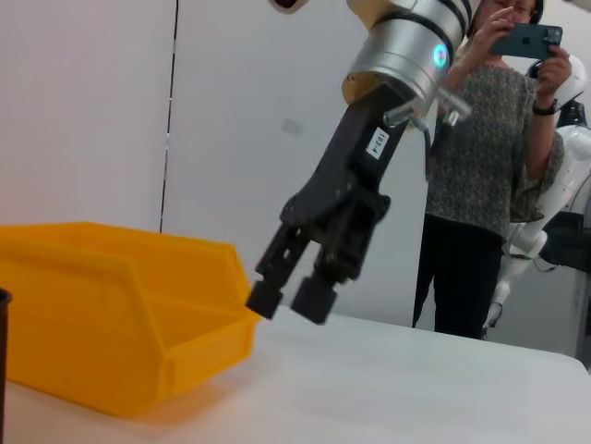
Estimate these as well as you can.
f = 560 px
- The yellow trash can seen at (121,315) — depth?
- 40 cm.
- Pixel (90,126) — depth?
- 70 cm.
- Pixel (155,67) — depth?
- 83 cm.
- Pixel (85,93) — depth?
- 69 cm.
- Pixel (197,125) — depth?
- 86 cm.
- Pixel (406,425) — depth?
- 45 cm.
